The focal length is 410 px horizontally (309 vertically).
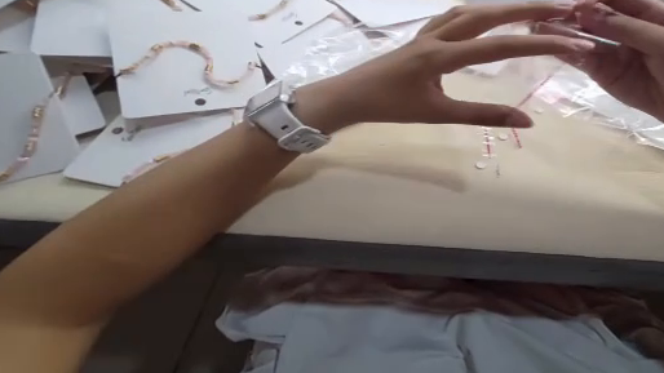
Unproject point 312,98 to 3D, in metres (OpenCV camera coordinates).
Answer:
(-0.011, -0.062, 0.220)

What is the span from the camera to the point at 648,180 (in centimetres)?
24.6

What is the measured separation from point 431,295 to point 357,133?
234mm

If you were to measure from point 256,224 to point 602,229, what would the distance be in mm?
213

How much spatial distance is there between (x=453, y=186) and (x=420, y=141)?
51mm

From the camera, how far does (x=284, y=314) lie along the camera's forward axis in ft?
1.393

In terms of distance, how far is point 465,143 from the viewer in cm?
28.2

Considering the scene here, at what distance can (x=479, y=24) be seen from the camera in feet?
0.575

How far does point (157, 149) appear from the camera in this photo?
304mm

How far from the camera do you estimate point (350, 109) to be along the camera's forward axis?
0.214m

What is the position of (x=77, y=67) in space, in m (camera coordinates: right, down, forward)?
(-0.179, -0.115, 0.318)

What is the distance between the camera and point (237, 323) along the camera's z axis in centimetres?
44.3

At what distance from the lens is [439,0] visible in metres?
0.349

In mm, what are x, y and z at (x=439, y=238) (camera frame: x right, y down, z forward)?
(66, 42, 259)

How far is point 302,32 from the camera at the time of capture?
0.323 m
